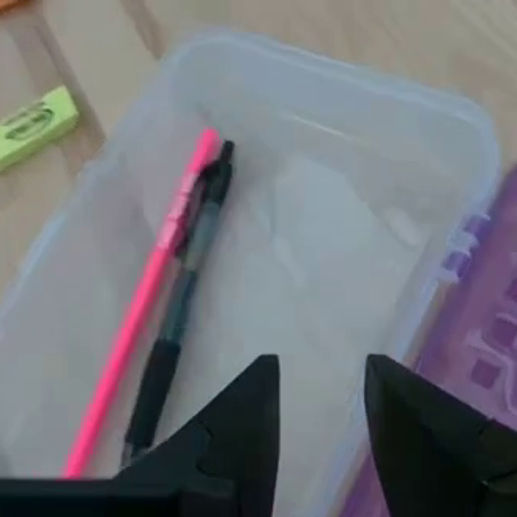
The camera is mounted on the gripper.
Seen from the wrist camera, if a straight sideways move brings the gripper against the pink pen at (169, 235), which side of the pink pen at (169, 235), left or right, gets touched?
right
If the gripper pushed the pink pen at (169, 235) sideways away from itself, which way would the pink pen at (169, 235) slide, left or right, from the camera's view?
left
